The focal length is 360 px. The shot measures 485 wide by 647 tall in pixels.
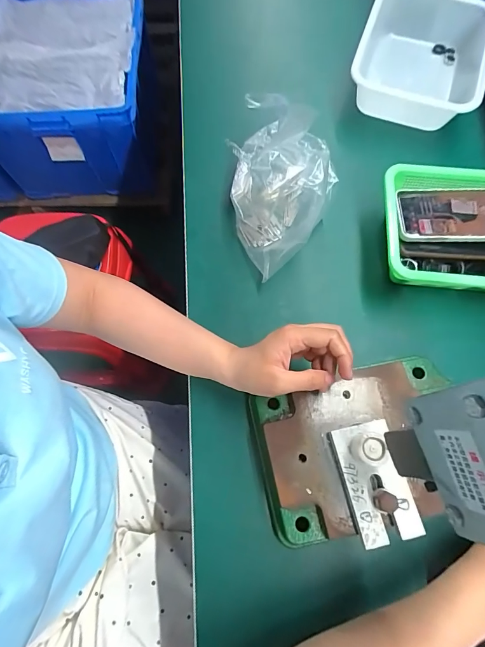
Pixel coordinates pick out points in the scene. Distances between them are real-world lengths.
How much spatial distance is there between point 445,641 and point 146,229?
127.4 centimetres

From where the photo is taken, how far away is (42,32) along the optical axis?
3.629 feet

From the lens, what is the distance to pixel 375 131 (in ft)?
1.940

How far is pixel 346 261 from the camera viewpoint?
1.577 ft

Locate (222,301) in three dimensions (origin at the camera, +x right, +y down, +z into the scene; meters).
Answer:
(-0.026, -0.029, 0.468)

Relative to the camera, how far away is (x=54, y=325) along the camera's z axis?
39.5cm

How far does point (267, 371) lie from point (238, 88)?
1297 mm

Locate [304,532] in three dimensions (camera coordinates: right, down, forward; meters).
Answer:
(0.060, 0.202, 0.348)

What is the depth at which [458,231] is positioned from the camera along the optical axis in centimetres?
43.7

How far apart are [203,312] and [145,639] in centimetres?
40.4

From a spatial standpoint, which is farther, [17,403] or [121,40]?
[121,40]

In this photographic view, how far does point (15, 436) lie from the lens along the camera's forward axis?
10.52 inches

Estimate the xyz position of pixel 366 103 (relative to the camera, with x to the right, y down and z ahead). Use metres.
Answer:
(0.185, -0.330, 0.537)

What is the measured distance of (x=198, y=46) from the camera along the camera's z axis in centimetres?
124.9

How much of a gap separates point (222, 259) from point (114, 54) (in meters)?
0.953

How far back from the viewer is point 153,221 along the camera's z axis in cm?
129.0

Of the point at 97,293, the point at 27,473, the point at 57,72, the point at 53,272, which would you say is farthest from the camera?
the point at 57,72

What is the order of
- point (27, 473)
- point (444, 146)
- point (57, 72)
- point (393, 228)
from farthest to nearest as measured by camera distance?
point (57, 72) > point (444, 146) > point (393, 228) > point (27, 473)

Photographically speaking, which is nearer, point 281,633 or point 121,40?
point 281,633

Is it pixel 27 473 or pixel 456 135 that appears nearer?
pixel 27 473

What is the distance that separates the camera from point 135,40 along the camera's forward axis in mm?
1044

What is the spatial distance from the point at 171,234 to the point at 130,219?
16.4cm

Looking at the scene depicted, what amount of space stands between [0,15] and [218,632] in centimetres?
168.0
